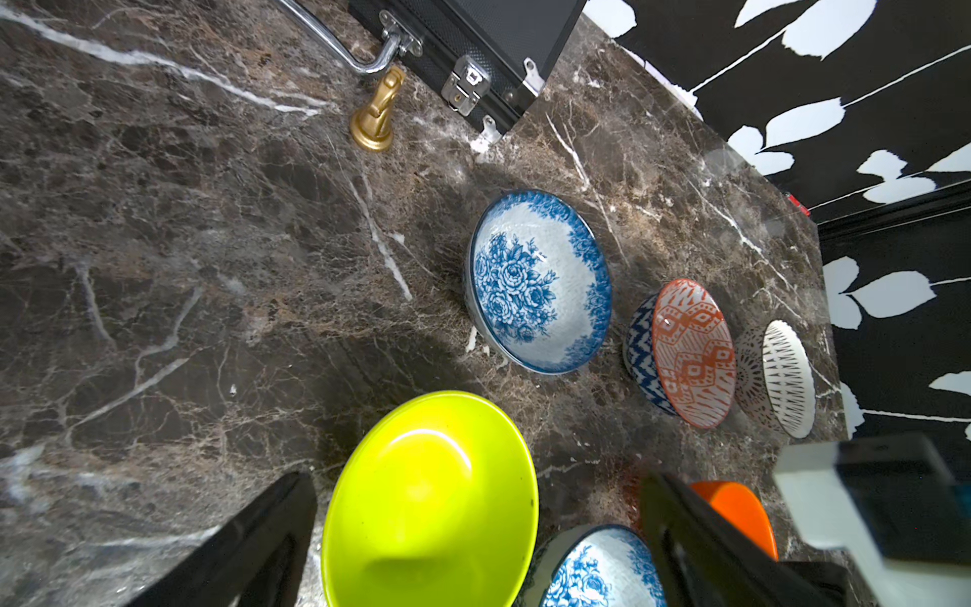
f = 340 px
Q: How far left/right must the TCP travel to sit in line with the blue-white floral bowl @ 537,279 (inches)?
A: right by 1.9
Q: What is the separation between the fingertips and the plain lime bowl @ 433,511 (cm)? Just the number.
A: 13.4
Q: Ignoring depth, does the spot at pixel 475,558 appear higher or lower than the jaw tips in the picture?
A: lower
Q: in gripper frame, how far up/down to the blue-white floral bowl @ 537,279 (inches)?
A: down by 1.0
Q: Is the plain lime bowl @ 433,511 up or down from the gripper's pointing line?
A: down
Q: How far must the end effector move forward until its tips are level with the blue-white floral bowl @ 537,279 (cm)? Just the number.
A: 18.5
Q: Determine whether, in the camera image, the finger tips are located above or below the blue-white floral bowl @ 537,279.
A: below
